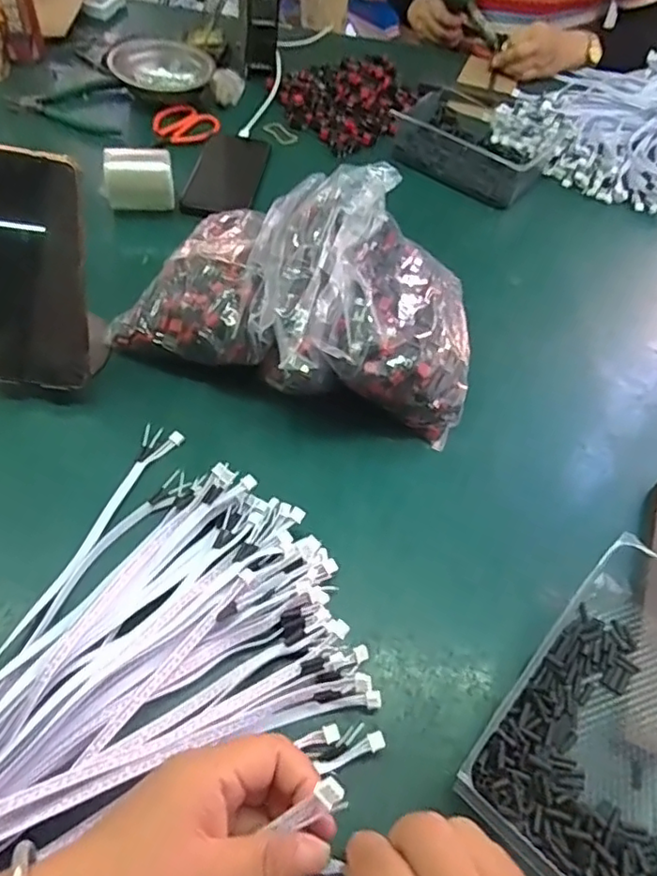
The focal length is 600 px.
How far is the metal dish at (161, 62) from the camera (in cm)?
79.2
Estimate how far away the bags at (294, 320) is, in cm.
49.5
